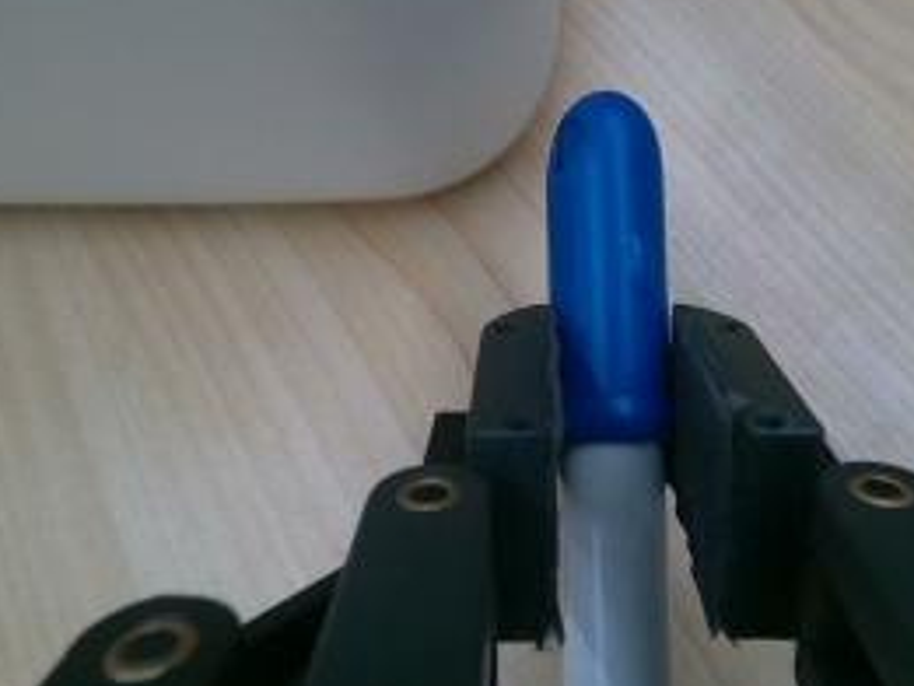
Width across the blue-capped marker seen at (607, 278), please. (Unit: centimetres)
1.5 cm
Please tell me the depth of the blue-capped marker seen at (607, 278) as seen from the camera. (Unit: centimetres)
9.7 cm
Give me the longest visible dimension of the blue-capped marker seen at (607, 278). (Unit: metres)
0.047 m
